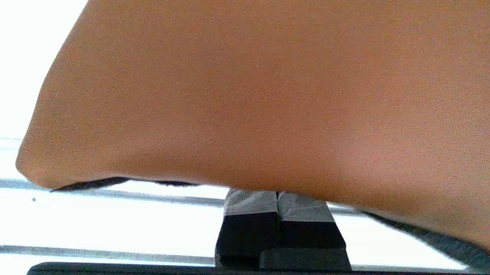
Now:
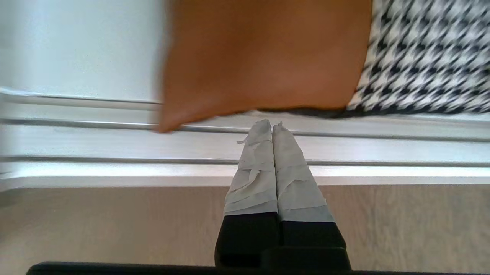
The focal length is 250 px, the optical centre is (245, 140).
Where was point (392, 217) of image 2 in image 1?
out of view
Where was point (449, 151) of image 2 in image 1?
out of view
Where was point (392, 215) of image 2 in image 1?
out of view
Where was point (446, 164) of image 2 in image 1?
out of view
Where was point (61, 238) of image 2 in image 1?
out of view
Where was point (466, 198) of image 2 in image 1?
out of view
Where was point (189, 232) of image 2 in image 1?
out of view
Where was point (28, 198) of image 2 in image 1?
out of view
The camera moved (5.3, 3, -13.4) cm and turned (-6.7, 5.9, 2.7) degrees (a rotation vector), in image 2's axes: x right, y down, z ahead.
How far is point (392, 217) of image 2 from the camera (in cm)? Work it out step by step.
Same point in image 1: out of view, so can't triangulate
Depth ≈ 46.3 cm
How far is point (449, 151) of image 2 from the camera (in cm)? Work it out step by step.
Same point in image 1: out of view, so can't triangulate
Depth ≈ 40.9 cm
